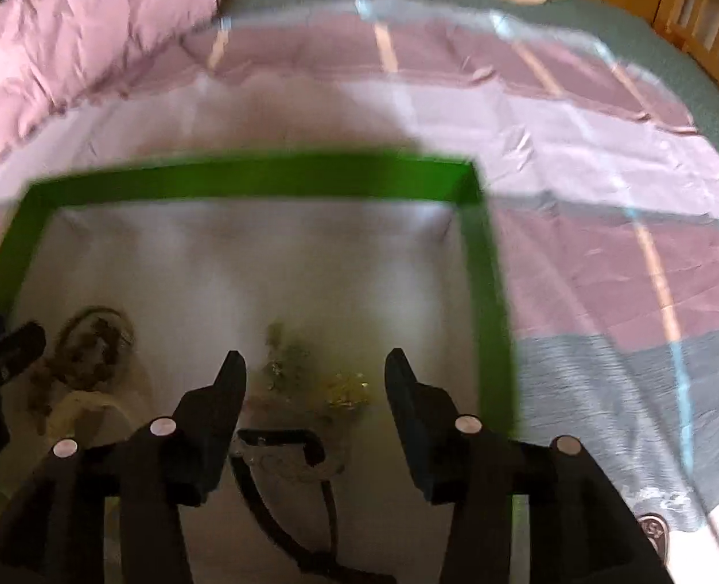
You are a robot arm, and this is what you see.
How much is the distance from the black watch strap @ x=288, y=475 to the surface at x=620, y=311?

About 230 millimetres

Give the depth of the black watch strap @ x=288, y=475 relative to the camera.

About 136 millimetres

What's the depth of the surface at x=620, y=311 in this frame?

About 198 millimetres

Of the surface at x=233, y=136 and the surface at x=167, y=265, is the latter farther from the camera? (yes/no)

No

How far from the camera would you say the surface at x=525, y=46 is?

About 357 millimetres

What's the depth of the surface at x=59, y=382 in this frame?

About 161 millimetres

